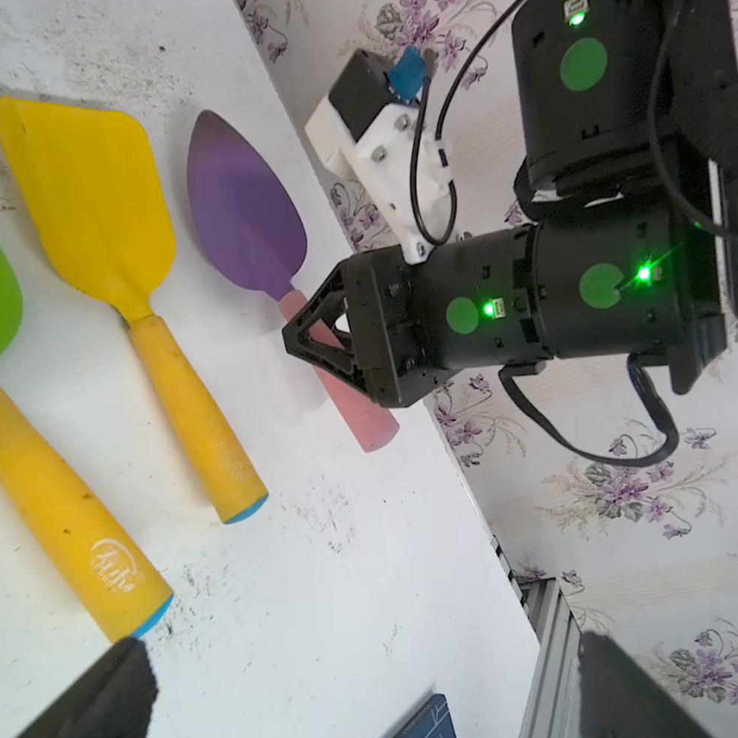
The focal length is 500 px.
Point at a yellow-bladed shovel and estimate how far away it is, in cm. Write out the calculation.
Location: (79, 156)
Edge pixels: (58, 105), (234, 521)
Apparent size = √((234 - 58)² + (521 - 105)²) = 452 px
Real size ≈ 20.5 cm
Distance = focal length · real size / apparent size = 500 · 20.5 / 452 = 22.7 cm
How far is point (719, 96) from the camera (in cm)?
15.9
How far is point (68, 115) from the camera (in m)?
0.242
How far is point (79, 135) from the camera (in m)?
0.245
